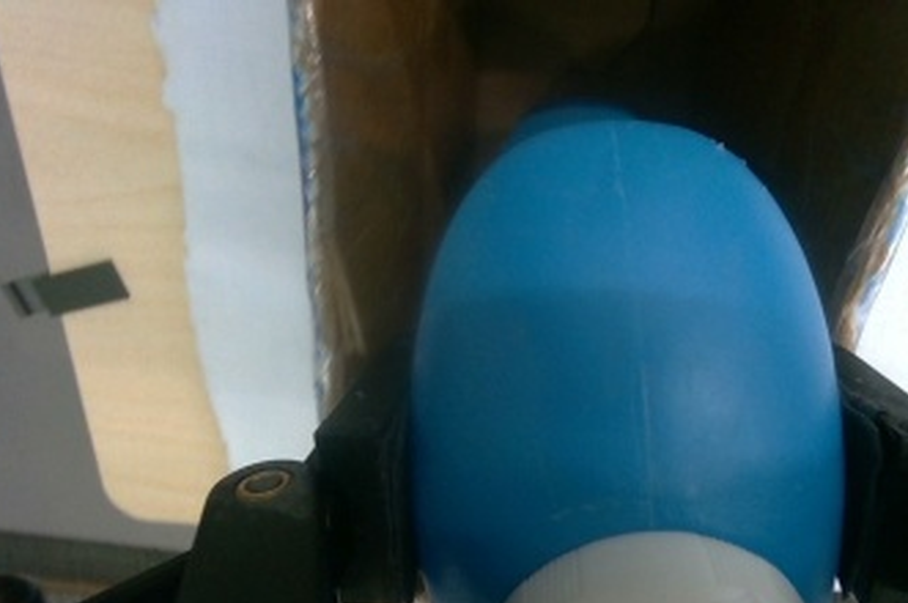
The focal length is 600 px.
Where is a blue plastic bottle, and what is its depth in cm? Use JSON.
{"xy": [624, 379], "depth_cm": 6.8}
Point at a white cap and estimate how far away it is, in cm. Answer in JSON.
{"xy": [654, 596], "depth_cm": 5.5}
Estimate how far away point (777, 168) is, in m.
0.15
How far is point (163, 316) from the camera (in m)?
0.31
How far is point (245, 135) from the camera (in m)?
0.27
